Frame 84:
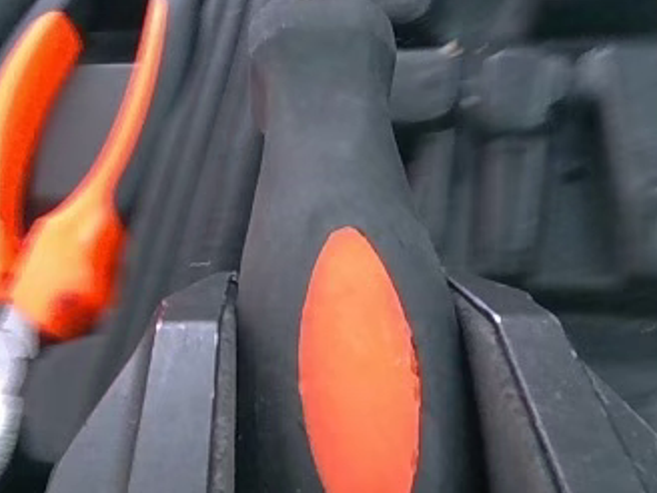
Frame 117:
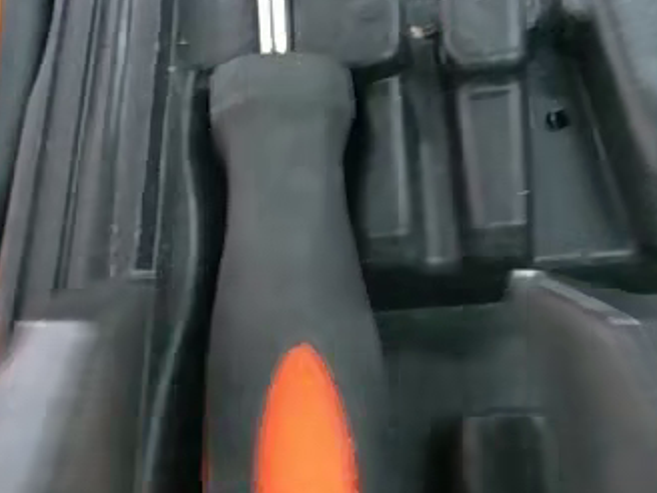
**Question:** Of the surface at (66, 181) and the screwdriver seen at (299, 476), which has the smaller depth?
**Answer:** The screwdriver seen at (299, 476) is closest.

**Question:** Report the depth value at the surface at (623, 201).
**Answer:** It's 11.4 centimetres away.

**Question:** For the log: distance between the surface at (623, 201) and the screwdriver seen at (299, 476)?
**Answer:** 6.1 centimetres or so.

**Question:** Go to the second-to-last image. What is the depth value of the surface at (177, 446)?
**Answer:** Roughly 6.0 centimetres.

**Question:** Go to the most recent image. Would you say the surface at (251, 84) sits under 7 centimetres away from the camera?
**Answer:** Nope

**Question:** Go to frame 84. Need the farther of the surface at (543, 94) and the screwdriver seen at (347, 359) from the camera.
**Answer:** It's the surface at (543, 94).

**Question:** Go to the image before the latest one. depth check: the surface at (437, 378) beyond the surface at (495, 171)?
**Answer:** Nope

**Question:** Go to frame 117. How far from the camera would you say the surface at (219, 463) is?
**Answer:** 9.2 centimetres or so.

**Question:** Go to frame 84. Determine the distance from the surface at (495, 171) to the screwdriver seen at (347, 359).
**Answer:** ~8.6 centimetres

